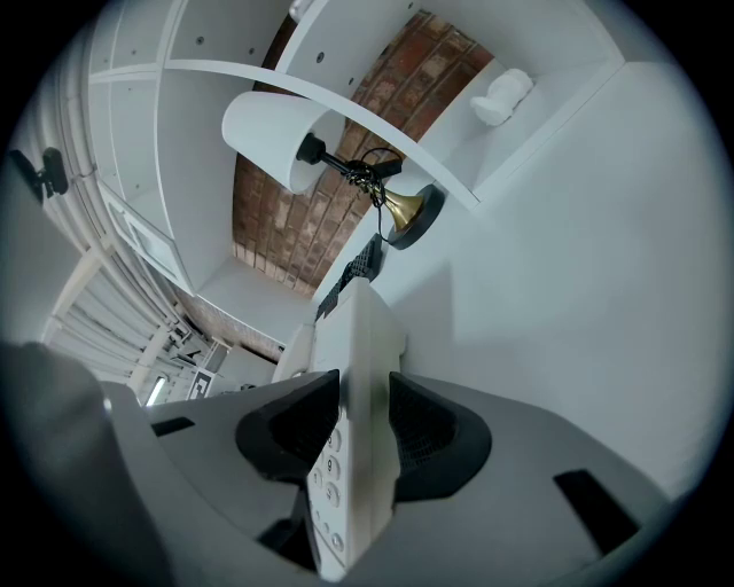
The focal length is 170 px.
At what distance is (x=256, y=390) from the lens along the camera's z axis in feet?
0.212

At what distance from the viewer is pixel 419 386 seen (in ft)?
0.258

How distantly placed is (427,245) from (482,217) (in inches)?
3.39

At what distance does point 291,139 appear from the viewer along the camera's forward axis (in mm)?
176

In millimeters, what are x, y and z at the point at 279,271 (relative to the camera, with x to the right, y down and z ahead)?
(-433, -95, 803)

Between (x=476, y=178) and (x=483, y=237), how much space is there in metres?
0.079

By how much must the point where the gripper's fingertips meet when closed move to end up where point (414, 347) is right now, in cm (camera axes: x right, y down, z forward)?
(5.3, 0.3, 5.5)

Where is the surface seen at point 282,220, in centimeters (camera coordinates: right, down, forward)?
(-31.3, -25.8, 58.5)

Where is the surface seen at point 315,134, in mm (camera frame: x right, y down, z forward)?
(-85, -259, 226)

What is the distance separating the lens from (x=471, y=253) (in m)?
0.148

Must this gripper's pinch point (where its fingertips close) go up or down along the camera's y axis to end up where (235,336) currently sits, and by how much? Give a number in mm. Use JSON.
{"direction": "down", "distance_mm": 580}

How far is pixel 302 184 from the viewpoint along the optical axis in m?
0.274

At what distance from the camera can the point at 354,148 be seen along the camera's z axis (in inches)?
14.82

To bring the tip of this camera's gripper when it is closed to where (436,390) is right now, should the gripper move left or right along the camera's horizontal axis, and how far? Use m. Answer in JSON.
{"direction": "right", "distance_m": 0.040}

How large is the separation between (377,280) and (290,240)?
0.483 metres

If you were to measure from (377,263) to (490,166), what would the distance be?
25.8cm

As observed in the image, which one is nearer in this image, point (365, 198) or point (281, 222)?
point (365, 198)

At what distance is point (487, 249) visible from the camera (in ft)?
0.433

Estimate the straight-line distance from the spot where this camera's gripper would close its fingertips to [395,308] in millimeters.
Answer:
135

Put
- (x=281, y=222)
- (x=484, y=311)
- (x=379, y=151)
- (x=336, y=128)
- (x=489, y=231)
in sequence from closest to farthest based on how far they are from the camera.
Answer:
(x=484, y=311) → (x=489, y=231) → (x=336, y=128) → (x=379, y=151) → (x=281, y=222)

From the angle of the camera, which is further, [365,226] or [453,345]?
[365,226]

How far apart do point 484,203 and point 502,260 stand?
8.4 centimetres

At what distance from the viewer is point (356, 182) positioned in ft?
0.874

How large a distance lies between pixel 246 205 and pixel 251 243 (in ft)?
0.636

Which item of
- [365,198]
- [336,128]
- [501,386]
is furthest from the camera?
[365,198]

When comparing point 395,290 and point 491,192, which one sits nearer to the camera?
point 491,192

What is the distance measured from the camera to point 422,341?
15.5cm
